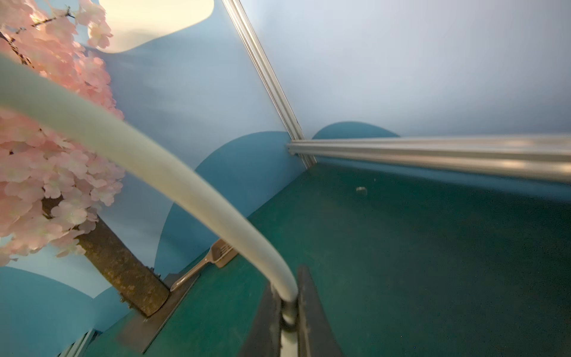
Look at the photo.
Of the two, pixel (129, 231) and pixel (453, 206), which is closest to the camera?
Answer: pixel (453, 206)
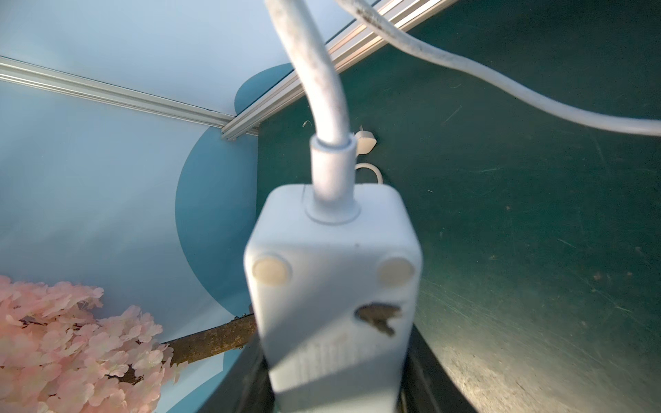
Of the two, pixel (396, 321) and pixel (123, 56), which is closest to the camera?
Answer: pixel (396, 321)
